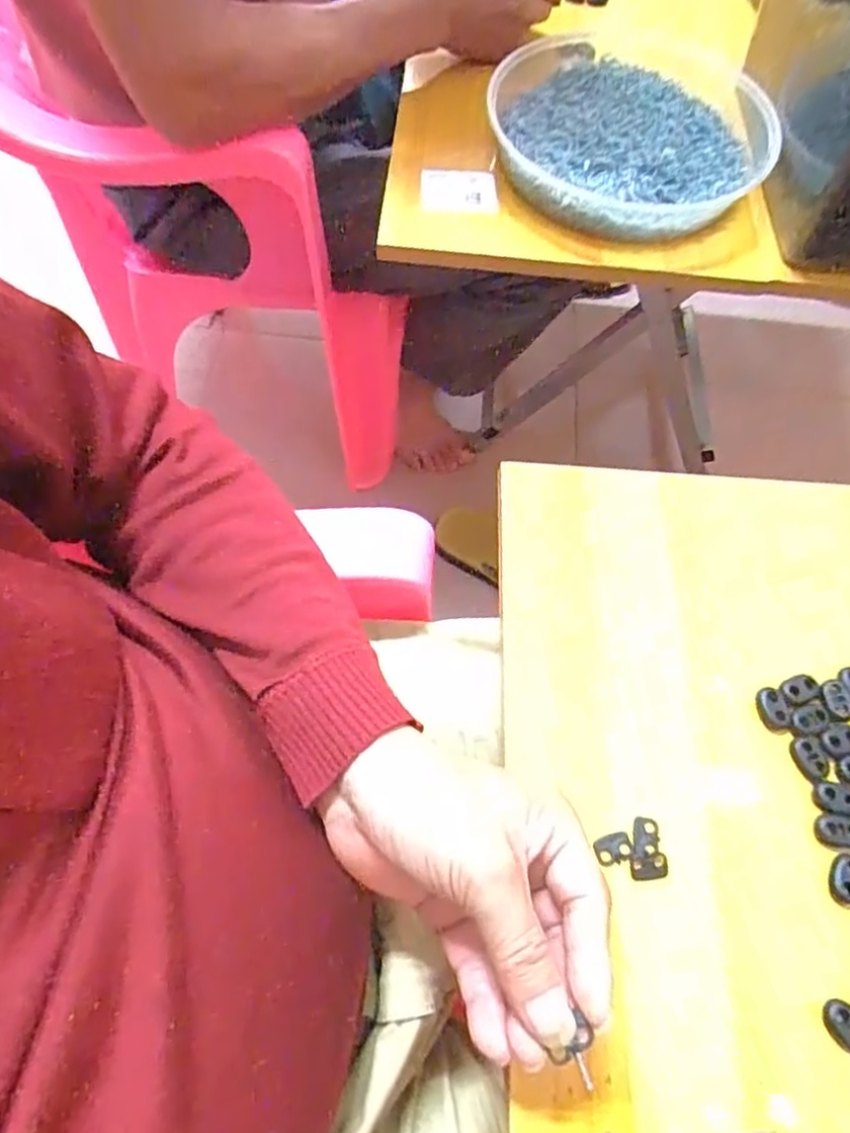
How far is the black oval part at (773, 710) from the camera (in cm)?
34.3
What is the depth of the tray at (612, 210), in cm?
53.8
